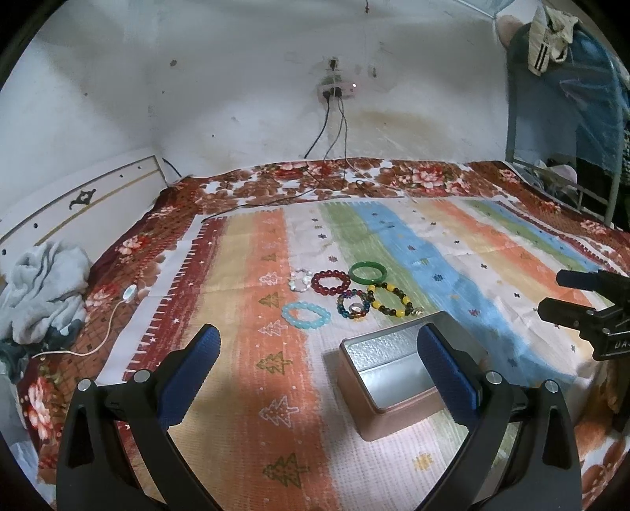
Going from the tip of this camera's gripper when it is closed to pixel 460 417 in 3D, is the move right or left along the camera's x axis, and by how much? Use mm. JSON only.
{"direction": "right", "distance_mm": 49}

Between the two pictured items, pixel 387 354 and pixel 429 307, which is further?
pixel 429 307

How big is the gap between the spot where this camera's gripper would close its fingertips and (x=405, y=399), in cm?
11.3

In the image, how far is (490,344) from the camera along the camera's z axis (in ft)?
0.901

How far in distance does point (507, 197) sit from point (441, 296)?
98.1 centimetres

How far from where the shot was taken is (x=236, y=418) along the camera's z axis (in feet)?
0.689

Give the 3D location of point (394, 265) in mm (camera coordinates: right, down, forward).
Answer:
(156, 11, 484)

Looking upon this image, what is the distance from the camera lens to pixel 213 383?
24.8 cm

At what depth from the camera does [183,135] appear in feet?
3.248

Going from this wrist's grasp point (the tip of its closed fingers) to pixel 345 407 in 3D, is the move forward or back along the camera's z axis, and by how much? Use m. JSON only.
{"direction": "forward", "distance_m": 0.098}

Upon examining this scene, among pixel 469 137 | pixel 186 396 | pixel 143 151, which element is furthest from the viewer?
pixel 469 137

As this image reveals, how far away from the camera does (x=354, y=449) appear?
0.183 metres

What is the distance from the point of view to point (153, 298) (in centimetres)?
38.9

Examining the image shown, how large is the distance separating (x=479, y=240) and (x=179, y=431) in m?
0.754

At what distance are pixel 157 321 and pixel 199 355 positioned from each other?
1.137ft

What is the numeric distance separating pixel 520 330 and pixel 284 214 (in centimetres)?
69.1

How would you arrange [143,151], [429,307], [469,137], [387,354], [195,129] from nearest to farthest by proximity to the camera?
[387,354], [429,307], [143,151], [195,129], [469,137]

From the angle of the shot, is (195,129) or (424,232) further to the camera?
(195,129)

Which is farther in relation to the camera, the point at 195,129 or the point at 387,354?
the point at 195,129

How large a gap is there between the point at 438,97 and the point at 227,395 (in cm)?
151.0

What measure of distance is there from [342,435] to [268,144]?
1200mm

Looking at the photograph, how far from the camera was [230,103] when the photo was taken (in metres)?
0.952

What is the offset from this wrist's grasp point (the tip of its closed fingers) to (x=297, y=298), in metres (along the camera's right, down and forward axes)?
(-0.035, 0.030, 0.273)

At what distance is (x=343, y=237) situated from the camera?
60.1 cm

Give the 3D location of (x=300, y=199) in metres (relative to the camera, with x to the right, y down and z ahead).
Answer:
(-0.068, -0.222, 0.861)

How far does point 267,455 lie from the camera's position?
17.4cm

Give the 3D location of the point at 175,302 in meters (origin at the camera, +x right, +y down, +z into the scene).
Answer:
(-0.266, 0.078, 0.389)
